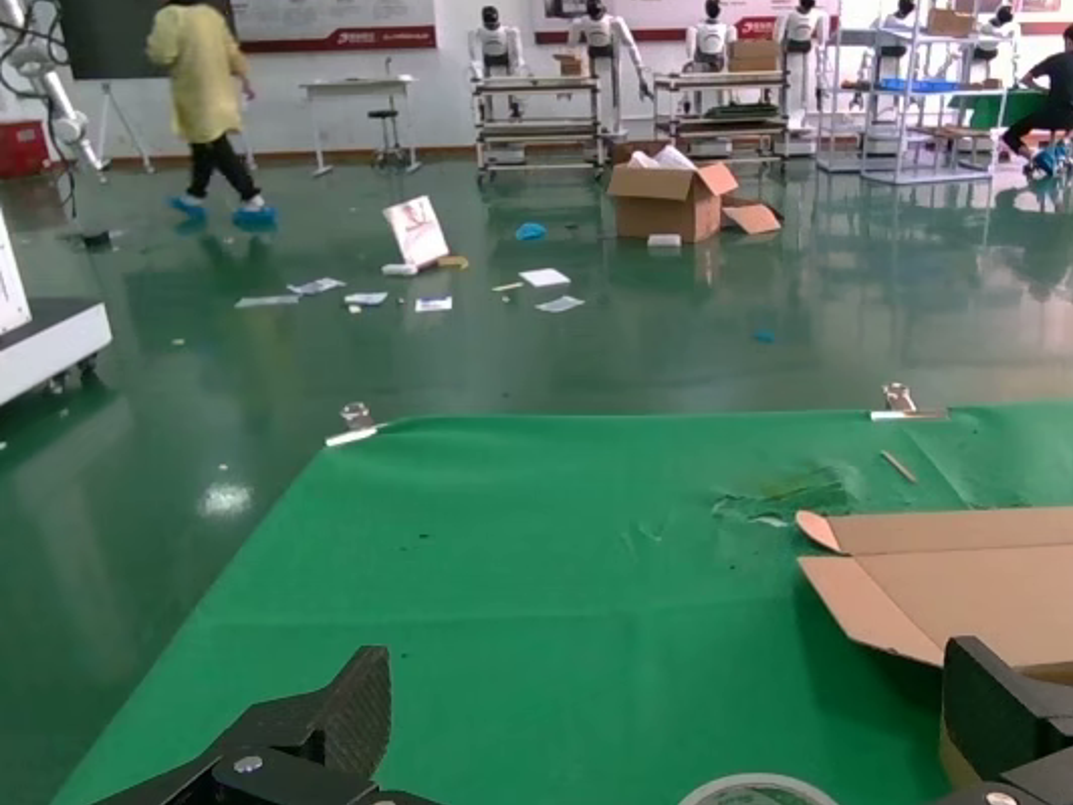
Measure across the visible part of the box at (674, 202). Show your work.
Physical size ≈ 57.3 cm
Opposite edges: (616, 202), (721, 202)
Size in pixels = 721 - 616 = 105 px
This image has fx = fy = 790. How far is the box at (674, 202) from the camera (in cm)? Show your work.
Depth = focal length * physical size / size in pixels = 790 * 57.3 / 105 = 431.1 cm
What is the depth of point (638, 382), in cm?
272.6
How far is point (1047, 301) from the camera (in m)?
3.378
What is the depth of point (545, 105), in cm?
571.1
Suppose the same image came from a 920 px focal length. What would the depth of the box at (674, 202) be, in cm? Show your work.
Depth = focal length * physical size / size in pixels = 920 * 57.3 / 105 = 502.1 cm
